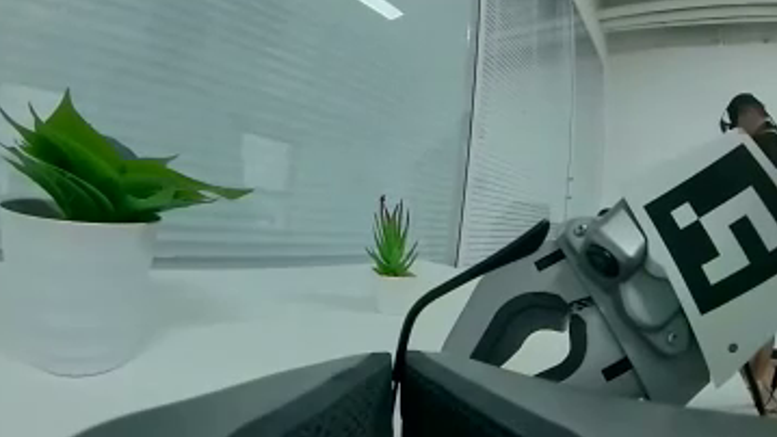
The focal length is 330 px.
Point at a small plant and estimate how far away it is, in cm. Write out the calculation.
Position in the image: (392, 239)
Edge pixels: (388, 275), (400, 200)
Size in pixels = sqrt((400 - 388)^2 + (275 - 200)^2) = 76 px
Physical size ≈ 8.9 cm
Depth = focal length * physical size / size in pixels = 330 * 8.9 / 76 = 38.6 cm
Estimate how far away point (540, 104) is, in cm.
134.4
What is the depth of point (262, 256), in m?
0.518
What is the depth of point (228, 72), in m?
0.451
